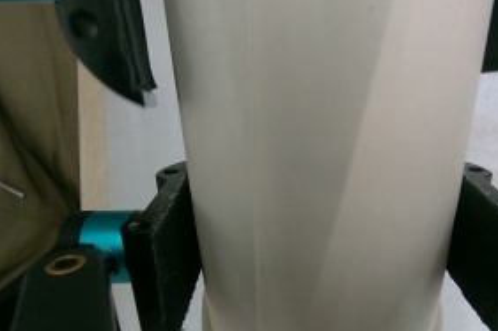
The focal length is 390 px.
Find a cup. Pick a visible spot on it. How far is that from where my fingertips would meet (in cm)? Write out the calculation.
Where the fingertips would meet: pixel (318, 229), depth ≈ 11.2 cm
Cup: pixel (321, 172), depth ≈ 6.7 cm
Forward = object depth - fingertip depth = 6.7 - 11.2 = -4.5 cm
Right of the fingertips ≈ -0.3 cm
Down from the fingertips ≈ -1.2 cm
Distance = √(forward² + right² + down²) = √((-4.5)² + (-0.3)² + (-1.2)²) = 4.7 cm
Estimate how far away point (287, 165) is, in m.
0.067
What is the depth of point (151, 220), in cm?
8.0
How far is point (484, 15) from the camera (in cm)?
6.5
